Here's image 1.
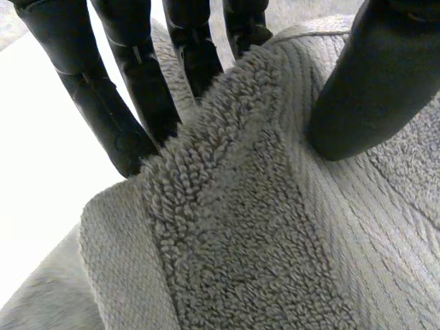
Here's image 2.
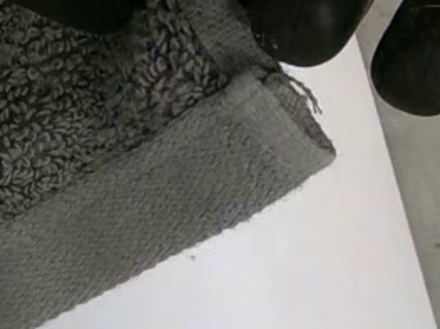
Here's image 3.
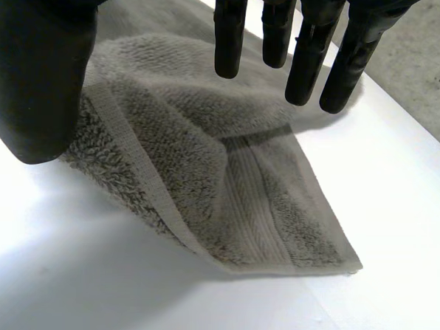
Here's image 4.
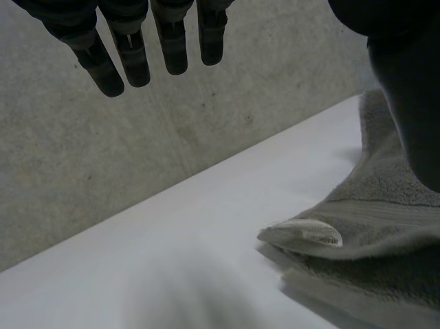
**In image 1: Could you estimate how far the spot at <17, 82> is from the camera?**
45.1 centimetres

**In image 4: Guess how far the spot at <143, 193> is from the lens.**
63.2 centimetres

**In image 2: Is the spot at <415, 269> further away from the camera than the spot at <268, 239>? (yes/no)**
yes

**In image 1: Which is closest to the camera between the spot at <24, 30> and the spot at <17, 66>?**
the spot at <17, 66>

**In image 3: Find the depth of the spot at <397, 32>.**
56.2 centimetres

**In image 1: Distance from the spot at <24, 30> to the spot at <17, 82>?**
16.3 centimetres

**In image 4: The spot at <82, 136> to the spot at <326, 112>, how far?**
67.2 centimetres

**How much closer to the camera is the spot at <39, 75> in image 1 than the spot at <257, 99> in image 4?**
29.8 centimetres

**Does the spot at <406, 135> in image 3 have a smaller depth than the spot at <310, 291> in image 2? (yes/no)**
no

